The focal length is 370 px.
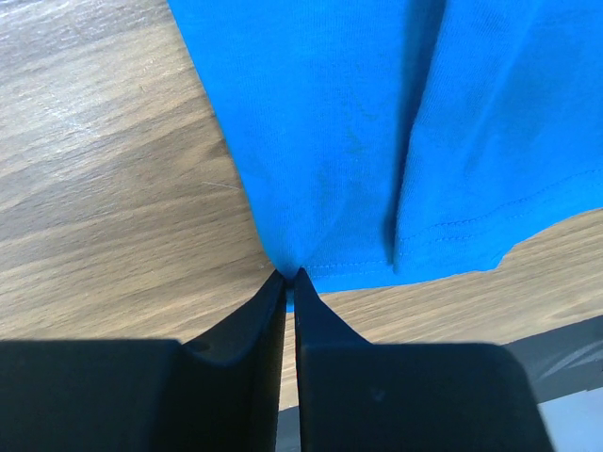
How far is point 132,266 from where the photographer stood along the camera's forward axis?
134mm

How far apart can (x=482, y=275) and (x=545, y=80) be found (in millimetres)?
95

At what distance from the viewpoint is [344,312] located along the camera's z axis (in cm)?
17.7

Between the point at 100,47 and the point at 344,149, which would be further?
the point at 344,149

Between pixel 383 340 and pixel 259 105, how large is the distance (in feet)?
0.485

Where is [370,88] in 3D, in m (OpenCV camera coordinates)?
(0.019, -0.041, 0.106)

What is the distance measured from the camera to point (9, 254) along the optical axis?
0.121m

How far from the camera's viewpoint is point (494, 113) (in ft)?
0.387

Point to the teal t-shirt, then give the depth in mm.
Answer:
(358, 114), 111 mm

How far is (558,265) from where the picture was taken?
18.5cm

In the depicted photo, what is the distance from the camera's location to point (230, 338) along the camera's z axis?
0.257 ft

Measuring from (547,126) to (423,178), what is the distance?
46mm

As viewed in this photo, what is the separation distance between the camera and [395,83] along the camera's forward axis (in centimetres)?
10.6

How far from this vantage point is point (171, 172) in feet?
0.368

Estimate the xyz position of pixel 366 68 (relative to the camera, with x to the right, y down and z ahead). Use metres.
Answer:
(0.017, -0.045, 0.101)

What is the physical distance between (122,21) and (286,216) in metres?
0.072

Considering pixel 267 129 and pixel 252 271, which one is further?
pixel 252 271

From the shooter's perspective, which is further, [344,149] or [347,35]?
[344,149]
